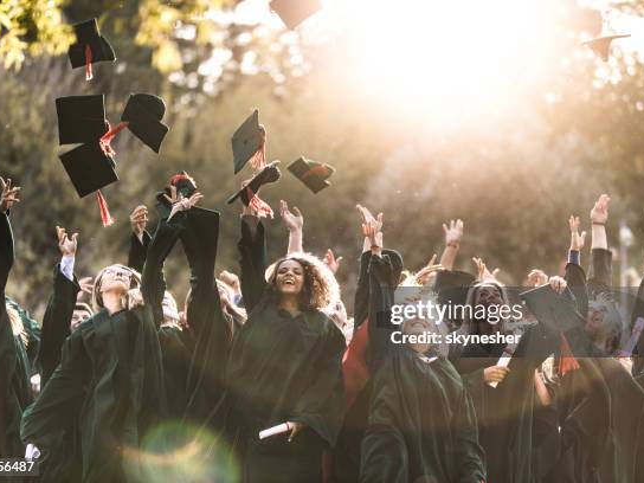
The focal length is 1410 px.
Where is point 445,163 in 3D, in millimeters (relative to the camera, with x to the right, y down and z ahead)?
(2478, -1553, 28270)

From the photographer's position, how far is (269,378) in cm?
854

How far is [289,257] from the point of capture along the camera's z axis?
8757mm

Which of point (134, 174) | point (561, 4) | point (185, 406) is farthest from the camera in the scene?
point (134, 174)

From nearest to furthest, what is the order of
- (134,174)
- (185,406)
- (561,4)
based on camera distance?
(185,406) → (561,4) → (134,174)

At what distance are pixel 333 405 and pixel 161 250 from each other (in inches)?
55.9

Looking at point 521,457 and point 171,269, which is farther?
point 171,269

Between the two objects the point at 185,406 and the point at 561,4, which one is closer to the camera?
the point at 185,406

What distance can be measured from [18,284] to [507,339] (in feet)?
53.0

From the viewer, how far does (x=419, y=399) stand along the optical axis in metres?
8.41

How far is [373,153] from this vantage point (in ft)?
102

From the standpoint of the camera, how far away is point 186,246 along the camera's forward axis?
881 centimetres

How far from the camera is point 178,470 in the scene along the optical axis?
871cm

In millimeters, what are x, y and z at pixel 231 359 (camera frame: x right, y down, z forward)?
(-560, 728, 8715)

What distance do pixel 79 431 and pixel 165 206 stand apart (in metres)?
1.53

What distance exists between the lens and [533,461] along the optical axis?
360 inches

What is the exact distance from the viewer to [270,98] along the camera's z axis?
3268 centimetres

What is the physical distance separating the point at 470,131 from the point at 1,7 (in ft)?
63.0

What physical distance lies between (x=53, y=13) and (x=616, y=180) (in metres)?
18.9

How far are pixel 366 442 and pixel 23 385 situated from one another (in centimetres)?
281

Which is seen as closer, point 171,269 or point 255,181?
point 255,181

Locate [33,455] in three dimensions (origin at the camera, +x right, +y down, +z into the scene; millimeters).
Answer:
(-1905, 1412, 9306)

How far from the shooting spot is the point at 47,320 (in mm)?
9268
